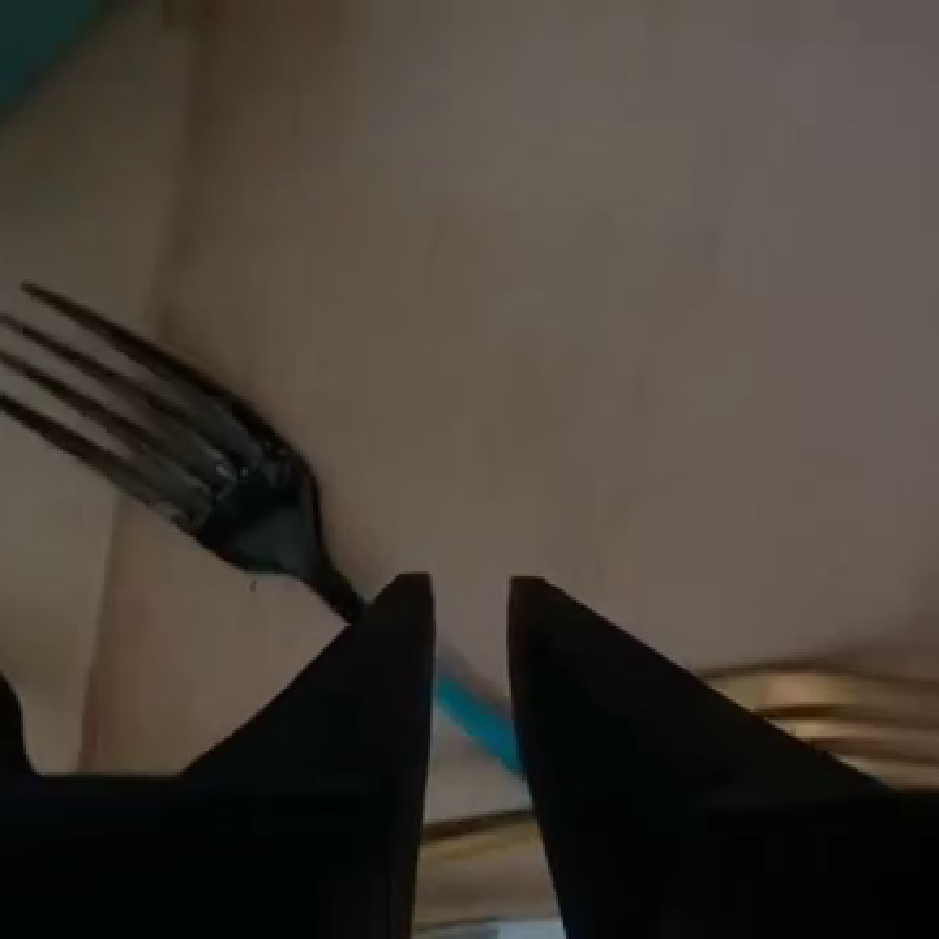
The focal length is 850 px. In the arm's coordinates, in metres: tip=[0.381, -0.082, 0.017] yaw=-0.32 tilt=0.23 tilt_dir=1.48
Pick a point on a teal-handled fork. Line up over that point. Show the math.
Teal-handled fork: pixel (152, 449)
Spot straight below the gripper: (477, 578)
Offset right in the picture ≈ -0.051 m
Offset up in the picture ≈ 0.021 m
Picture right, in the arm's axes = (cos(yaw), sin(yaw)) = (cos(-0.32), sin(-0.32)) = (0.949, -0.315)
Picture up, in the arm's axes = (-sin(yaw), cos(yaw)) = (0.315, 0.949)
Move = offset right × picture right + offset up × picture up = -0.051 × (0.949, -0.315) + 0.021 × (0.315, 0.949) = (-0.042, 0.036) m
Target = tip + move = (0.381, -0.082) + (-0.042, 0.036) = (0.339, -0.046) m
Distance to move = √((-0.042)² + 0.036²) = 0.055 m
Lined up before the move (within 0.02 m)? 0.055 ≥ 0.02, so no
